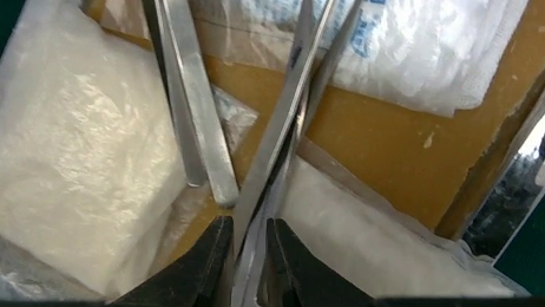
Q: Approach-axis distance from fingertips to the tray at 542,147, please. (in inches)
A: 0.4 in
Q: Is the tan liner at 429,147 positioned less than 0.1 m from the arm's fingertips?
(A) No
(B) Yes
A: (B) Yes
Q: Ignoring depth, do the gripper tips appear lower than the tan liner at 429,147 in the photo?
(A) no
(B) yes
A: (B) yes
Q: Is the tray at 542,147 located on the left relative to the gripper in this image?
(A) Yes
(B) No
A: (B) No
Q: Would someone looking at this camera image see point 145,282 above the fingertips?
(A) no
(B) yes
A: (A) no
